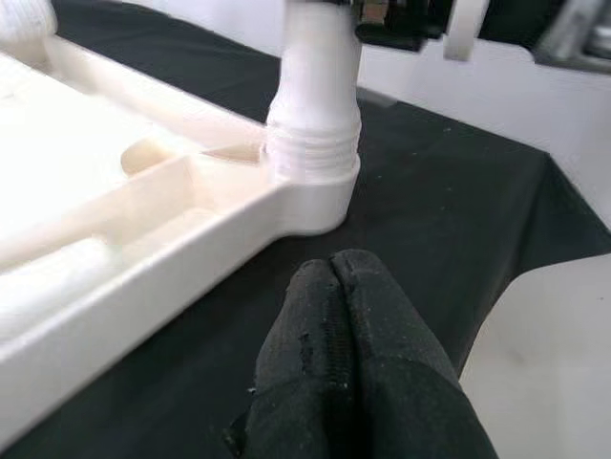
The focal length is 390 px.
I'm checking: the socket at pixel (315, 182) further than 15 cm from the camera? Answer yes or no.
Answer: yes
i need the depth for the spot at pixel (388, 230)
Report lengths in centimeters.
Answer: 26.6 cm
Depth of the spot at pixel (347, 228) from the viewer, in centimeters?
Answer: 26.2 cm
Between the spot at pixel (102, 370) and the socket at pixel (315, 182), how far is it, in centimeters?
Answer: 13.9 cm
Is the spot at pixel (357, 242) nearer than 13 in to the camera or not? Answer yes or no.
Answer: yes
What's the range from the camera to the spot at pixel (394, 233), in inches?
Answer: 10.4 in
